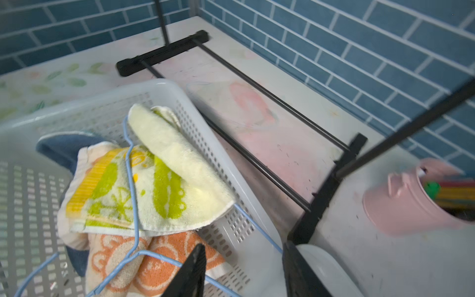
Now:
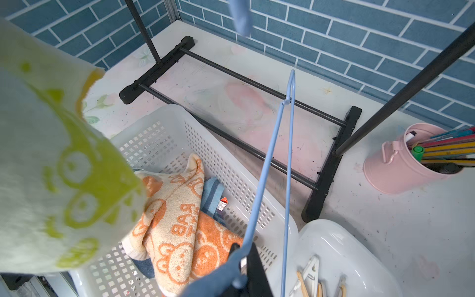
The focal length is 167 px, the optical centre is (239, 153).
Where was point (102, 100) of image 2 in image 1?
[97, 66]
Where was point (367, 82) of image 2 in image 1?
[375, 115]
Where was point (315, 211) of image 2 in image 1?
[304, 236]
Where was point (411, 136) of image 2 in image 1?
[422, 173]
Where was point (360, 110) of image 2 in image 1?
[365, 138]
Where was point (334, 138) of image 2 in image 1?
[335, 161]
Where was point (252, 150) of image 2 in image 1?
[246, 153]
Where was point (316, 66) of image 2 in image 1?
[326, 89]
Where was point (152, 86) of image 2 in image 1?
[154, 66]
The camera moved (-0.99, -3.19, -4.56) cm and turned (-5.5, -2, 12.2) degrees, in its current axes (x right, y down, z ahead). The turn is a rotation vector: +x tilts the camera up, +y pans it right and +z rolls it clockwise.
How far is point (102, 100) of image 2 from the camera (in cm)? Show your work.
Match in image 1: (97, 66)
Lens distortion: small, but non-square pixels can throw off triangulation
Estimated depth ≈ 51.0 cm
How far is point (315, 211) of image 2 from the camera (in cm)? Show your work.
Match in image 1: (304, 236)
Lens distortion: small, but non-square pixels can throw off triangulation
Estimated depth ≈ 32.7 cm
